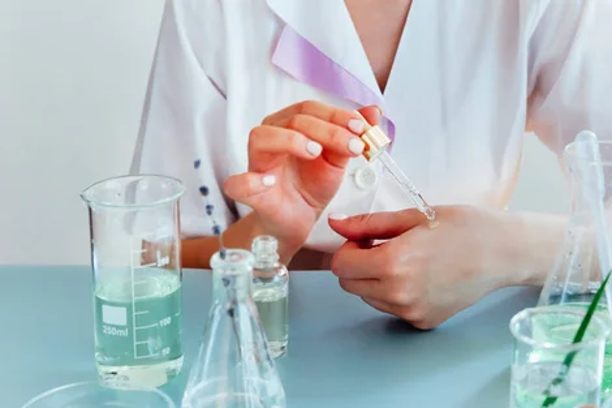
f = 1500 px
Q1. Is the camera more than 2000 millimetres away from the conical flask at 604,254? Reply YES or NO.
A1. NO

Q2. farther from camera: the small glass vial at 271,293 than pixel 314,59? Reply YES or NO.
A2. NO

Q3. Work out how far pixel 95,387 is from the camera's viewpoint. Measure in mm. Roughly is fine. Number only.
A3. 862

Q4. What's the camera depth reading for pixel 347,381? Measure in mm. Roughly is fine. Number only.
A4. 885

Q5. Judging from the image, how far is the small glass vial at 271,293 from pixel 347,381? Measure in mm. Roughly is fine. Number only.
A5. 70

